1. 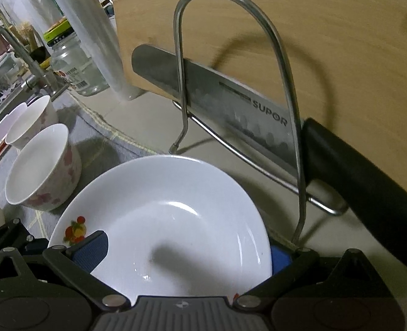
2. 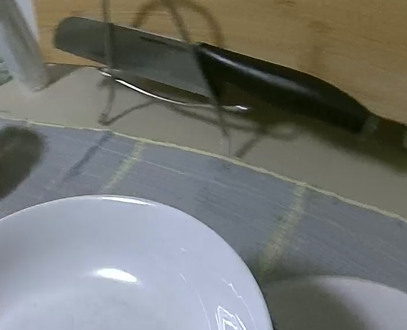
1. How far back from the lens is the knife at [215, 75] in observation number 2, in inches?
11.8 in
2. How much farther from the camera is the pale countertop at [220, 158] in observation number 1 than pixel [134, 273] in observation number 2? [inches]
1.7 in
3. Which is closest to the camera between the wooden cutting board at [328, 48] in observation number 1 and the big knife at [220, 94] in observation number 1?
the wooden cutting board
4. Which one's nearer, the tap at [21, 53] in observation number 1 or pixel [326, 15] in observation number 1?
pixel [326, 15] in observation number 1
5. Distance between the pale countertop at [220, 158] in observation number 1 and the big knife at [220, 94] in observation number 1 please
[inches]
3.3 in
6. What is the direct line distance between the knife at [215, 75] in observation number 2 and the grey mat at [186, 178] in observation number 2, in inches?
3.2 in
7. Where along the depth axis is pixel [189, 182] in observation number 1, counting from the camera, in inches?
6.6 in
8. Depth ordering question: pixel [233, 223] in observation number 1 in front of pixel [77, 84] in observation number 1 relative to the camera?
yes
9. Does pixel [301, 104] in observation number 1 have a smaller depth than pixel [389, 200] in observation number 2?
yes
